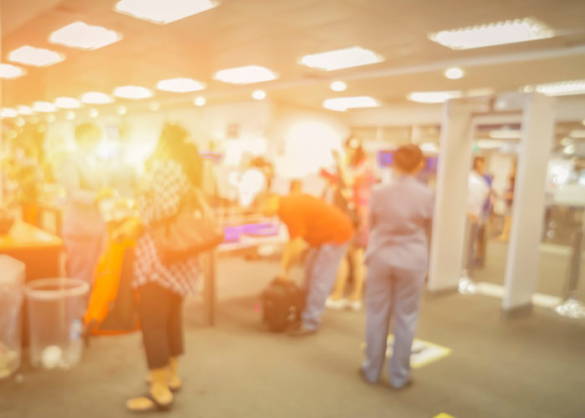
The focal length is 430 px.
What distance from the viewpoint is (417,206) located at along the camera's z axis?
2.63m

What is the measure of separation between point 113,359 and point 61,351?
1.12ft

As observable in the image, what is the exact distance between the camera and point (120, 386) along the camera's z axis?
2.68 metres

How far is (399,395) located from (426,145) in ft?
37.9

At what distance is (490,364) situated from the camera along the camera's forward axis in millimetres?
3309

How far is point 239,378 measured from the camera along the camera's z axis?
2.87 m

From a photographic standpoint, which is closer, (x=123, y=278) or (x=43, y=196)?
(x=123, y=278)

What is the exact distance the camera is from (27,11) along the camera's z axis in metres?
4.12

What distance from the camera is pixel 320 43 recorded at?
517 centimetres

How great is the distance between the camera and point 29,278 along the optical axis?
305 cm

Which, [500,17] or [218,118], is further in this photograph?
[218,118]

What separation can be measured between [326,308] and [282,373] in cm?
151

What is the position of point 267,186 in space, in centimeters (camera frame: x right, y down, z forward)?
(-30, -27, 523)

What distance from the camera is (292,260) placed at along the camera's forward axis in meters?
3.48

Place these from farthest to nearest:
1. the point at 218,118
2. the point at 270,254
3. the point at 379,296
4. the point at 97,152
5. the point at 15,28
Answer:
the point at 218,118
the point at 270,254
the point at 15,28
the point at 97,152
the point at 379,296

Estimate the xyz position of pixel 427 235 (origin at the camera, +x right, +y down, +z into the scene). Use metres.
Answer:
(0.89, 0.17, 2.83)

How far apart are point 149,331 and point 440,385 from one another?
6.34 feet

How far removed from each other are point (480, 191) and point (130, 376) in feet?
15.6

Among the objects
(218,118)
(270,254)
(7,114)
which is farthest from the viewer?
(7,114)

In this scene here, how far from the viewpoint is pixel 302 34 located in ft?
15.9

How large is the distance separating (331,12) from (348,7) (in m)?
0.20

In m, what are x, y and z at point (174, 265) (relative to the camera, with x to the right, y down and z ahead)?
(-0.63, 0.30, 2.31)

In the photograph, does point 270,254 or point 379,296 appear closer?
point 379,296
